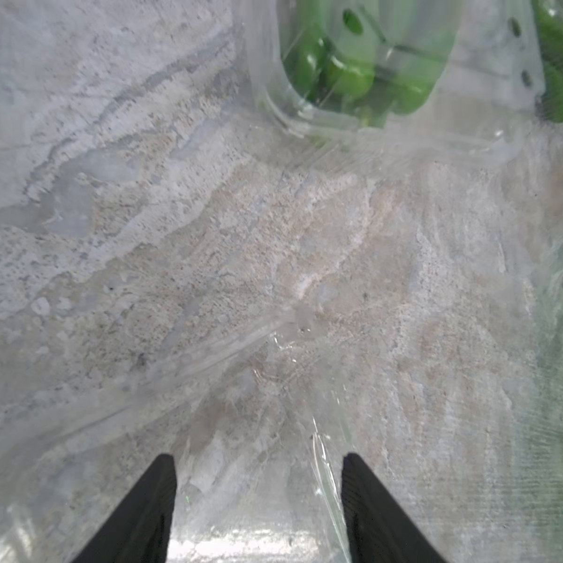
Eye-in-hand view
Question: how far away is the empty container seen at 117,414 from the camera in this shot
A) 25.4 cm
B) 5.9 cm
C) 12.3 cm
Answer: C) 12.3 cm

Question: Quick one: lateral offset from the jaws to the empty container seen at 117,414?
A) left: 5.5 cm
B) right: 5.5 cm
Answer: A) left: 5.5 cm

